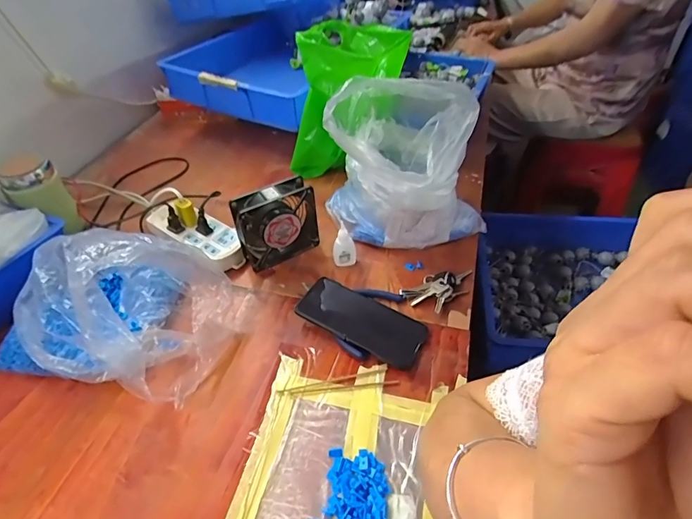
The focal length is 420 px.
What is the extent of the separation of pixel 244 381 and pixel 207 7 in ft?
3.60

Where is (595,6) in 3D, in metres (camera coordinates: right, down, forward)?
(0.761, -0.771, 1.282)

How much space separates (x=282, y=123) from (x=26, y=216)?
477 mm

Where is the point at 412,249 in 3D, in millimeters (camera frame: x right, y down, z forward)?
(109, -16, 687)

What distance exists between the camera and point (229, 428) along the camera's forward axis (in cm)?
49.0

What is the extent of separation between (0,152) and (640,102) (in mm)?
1863

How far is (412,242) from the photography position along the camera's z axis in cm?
68.0

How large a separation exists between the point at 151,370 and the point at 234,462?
169mm

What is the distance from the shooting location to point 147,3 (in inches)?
44.37

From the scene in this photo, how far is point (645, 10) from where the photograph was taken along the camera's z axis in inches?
52.14

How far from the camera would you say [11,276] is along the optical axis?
60.9 centimetres

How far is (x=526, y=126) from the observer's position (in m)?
1.46

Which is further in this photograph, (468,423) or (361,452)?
(361,452)

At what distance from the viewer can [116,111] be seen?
1.05 m

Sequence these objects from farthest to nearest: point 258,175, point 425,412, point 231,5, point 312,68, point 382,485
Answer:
1. point 231,5
2. point 258,175
3. point 312,68
4. point 425,412
5. point 382,485

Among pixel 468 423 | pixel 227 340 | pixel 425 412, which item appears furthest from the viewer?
pixel 227 340

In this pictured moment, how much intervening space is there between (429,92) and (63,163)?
84.8cm

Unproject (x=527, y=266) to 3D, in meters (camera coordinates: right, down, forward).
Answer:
(0.486, 0.020, 1.122)

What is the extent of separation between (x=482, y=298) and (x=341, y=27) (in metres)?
0.69

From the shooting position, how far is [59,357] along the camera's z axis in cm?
52.3

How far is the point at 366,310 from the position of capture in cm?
58.5

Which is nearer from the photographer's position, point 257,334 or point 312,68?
point 257,334

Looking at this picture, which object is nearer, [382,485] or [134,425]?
[382,485]
